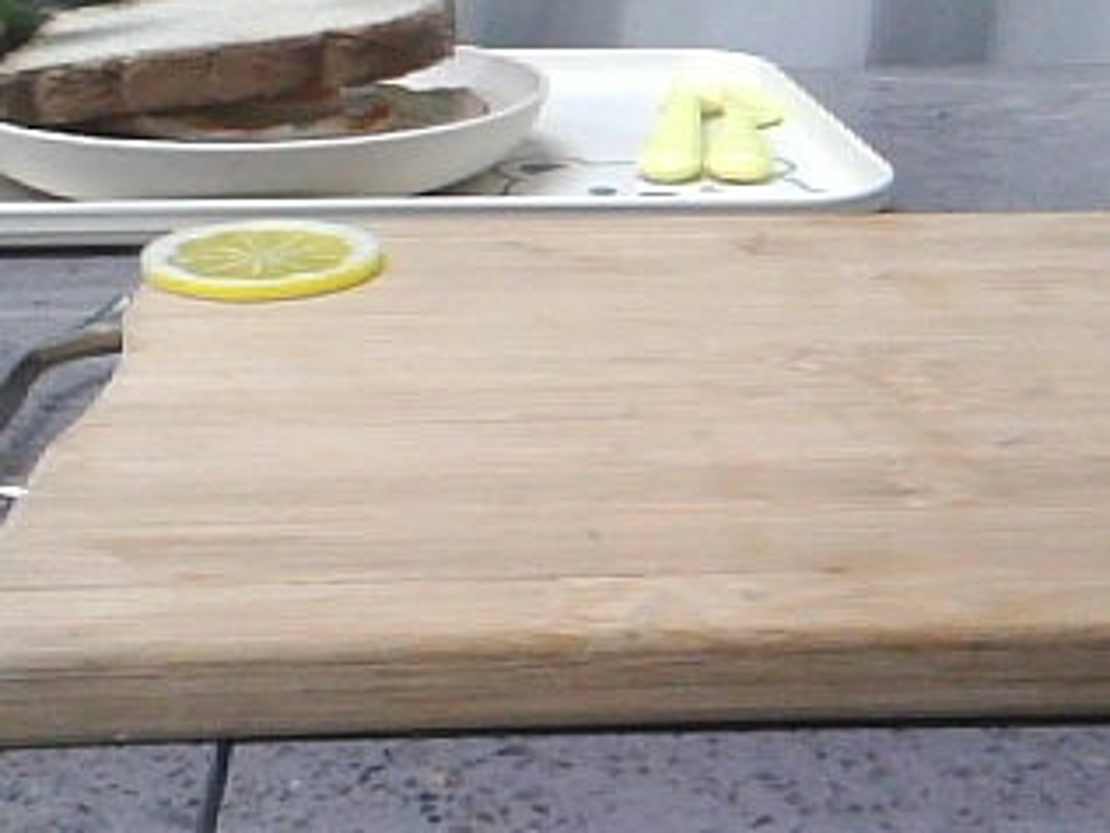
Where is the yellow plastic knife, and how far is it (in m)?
(733, 159), 0.561 m
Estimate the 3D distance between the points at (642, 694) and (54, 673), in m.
0.086
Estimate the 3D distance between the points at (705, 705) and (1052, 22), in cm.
69.8
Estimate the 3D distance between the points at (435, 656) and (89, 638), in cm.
5.0
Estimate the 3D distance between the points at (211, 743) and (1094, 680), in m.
0.133
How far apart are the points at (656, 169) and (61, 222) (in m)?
0.190
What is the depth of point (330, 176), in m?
0.494
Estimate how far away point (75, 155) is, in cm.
48.7
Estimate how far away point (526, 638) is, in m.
0.255
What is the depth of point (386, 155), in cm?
50.1
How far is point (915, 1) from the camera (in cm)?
83.5
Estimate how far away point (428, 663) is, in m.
0.254
